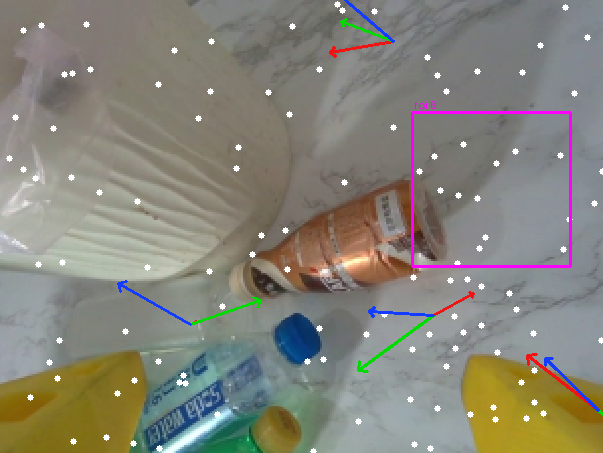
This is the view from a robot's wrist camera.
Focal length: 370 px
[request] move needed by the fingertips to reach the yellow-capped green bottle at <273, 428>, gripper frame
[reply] 0.019 m to the left; 0.142 m down; 0.091 m forward
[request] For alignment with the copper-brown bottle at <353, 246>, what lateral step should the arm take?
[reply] 0.030 m to the right
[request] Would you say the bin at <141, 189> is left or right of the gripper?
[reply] left
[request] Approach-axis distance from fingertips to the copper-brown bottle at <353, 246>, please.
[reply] around 0.131 m
